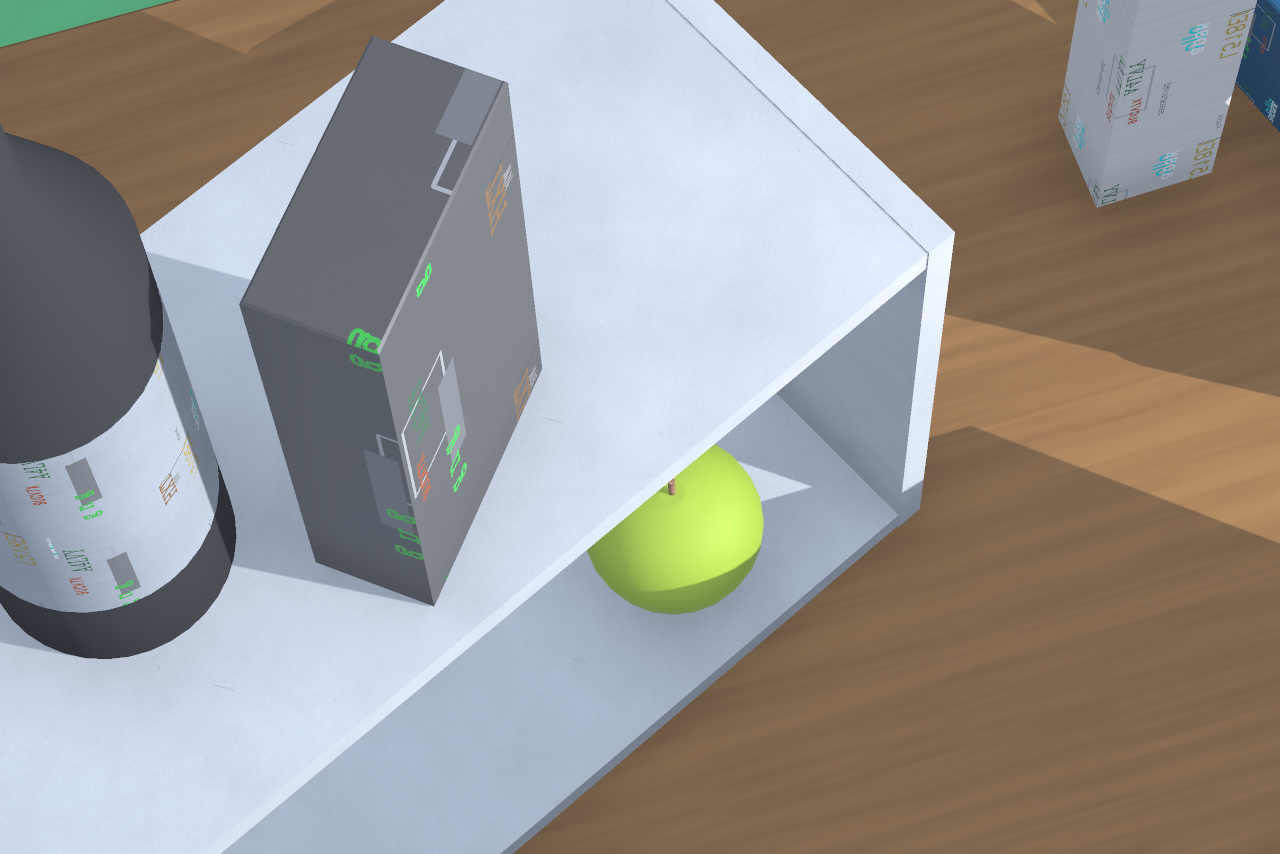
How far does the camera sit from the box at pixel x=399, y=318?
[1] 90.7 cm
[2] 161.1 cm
[1] 90.7 cm
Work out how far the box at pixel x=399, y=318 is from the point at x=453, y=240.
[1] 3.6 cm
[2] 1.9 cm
[1] 3.6 cm
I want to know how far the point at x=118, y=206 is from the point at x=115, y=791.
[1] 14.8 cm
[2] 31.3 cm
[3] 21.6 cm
[3] 21.6 cm
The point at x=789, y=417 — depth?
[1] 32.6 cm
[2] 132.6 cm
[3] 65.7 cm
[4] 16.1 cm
[2] 132.6 cm
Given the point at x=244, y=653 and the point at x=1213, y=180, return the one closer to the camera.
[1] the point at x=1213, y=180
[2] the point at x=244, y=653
[2] the point at x=244, y=653
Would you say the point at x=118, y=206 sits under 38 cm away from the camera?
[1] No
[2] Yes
[1] No
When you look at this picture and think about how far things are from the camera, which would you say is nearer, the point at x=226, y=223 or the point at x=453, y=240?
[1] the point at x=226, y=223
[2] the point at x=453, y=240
[2] the point at x=453, y=240
